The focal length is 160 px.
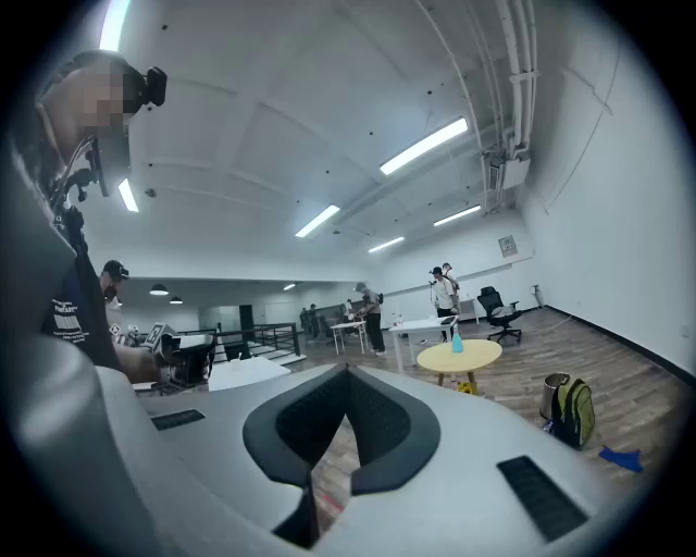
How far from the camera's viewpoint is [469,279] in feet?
16.397

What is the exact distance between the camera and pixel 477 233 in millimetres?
4689

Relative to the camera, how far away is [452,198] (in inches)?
157.19

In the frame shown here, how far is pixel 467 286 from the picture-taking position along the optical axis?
5.052 m

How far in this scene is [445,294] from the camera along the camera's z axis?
3.382 meters

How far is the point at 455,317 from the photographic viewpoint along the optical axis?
219.1cm

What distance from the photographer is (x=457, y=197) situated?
3.916 m

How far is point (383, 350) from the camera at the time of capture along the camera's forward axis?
3.910m

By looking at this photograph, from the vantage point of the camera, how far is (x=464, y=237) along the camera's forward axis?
5.022 metres
